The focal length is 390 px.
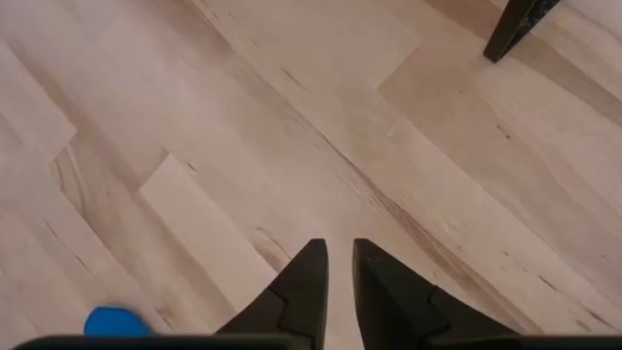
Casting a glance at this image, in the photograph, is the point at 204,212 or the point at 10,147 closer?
the point at 204,212

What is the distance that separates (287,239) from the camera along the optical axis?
274mm

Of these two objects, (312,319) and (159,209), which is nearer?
(312,319)

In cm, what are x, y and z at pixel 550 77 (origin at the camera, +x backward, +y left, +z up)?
(-24.5, -15.2, 6.2)

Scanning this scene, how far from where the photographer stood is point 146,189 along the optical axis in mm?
304

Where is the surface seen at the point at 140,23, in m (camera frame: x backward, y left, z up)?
(-0.321, 0.142, 0.127)

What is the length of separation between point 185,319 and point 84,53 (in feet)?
0.79

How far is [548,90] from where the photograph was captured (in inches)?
9.62

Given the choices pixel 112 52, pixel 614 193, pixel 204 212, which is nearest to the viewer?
pixel 614 193

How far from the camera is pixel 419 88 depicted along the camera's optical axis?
0.26 meters

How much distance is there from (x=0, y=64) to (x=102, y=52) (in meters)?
0.11

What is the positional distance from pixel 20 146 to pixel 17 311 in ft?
0.47

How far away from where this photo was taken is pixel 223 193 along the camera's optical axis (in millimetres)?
288

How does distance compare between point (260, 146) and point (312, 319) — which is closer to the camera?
point (312, 319)

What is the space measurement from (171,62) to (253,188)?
0.12 m

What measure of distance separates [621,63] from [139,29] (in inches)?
13.71

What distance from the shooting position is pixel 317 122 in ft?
0.91

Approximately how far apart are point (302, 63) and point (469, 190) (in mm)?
148

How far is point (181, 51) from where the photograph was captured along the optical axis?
1.015 ft

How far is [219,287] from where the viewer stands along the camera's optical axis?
11.10 inches

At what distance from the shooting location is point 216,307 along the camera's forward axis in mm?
281

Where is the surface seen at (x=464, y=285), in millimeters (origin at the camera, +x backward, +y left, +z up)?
(-244, -99, -71)

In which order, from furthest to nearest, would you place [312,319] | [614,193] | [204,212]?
1. [204,212]
2. [614,193]
3. [312,319]
